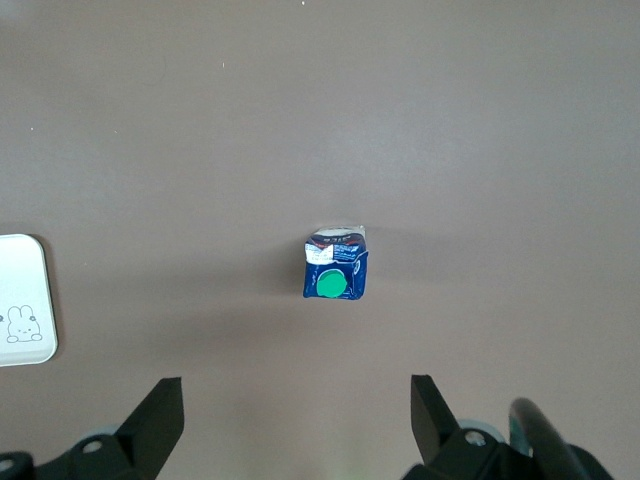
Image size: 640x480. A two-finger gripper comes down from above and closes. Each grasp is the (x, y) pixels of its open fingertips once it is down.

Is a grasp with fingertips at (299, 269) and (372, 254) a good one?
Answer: Yes

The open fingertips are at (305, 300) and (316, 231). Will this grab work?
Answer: Yes

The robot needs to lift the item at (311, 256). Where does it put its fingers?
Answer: [[334, 303], [340, 233]]

